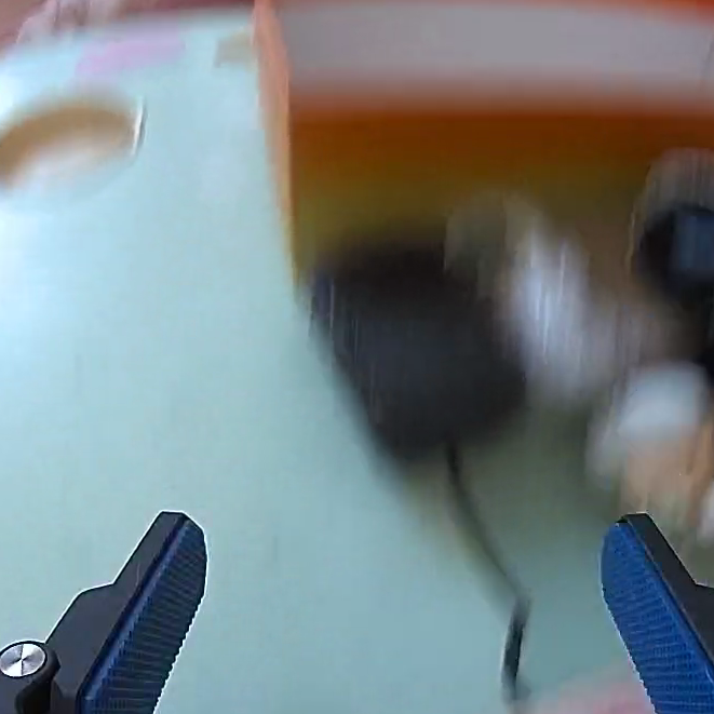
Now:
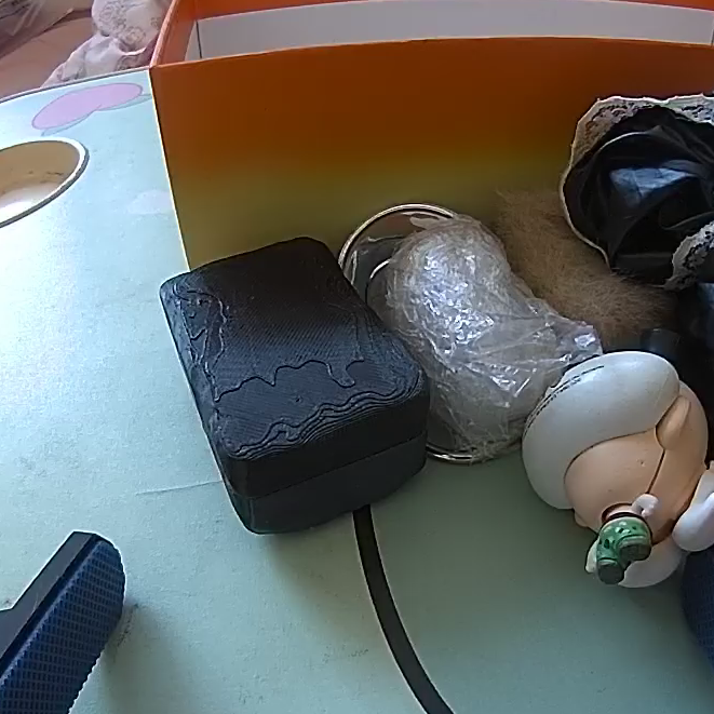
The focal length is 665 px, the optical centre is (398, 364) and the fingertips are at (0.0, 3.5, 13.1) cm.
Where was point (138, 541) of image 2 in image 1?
[276, 492]
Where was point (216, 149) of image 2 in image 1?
[329, 163]
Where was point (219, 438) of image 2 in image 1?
[373, 415]
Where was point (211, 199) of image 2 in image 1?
[320, 201]
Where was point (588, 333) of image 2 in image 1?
[628, 338]
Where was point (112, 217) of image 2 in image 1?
[188, 186]
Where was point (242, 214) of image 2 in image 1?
[345, 214]
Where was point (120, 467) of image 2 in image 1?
[249, 426]
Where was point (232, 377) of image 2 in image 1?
[386, 371]
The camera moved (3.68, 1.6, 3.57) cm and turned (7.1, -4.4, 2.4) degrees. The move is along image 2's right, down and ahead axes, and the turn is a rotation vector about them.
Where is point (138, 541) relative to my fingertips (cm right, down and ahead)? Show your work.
Same point in image 1: (276, 492)
Lens distortion: too large to triangulate
Depth by eye ≈ 12.7 cm
Right of the camera ≈ -5.4 cm
Down from the camera ≈ 3.7 cm
From the fingertips = (right, down, depth) − fingertips = (-5.4, 3.7, 12.7) − (0.0, 3.5, 13.1) = (-5.4, 0.2, -0.4) cm
Between the fingers? no
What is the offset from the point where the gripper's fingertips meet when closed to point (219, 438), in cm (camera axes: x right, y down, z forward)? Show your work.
Same point in image 1: (373, 415)
Lens distortion: small
With the camera's turn undone = (373, 415) rotated by (-7.1, 4.4, -2.4) degrees = (428, 499)
Shift in x = 428 − 219 = 209 px
Pixels from centre = 428 − 398 = 30 px
Depth = (focal length × move right − pixels from centre × move ahead) ÷ shift = (665 × 3.68 − 30 × 3.57) ÷ 209 = (2447.2 − 107.1) ÷ 209 = 2340.1 ÷ 209 = 11.2 cm
Right of the camera = (x − centre x) × depth ÷ focal length = (219 − 398) × 11.2 ÷ 665 = -3.0 cm
Down from the camera = (y − centre y) × depth ÷ focal length = (438 − 364) × 11.2 ÷ 665 = 1.2 cm
From the fingertips = (right, down, depth) − fingertips = (-3.0, 1.2, 11.2) − (0.0, 3.5, 13.1) = (-3.0, -2.3, -1.9) cm
Between the fingers? no
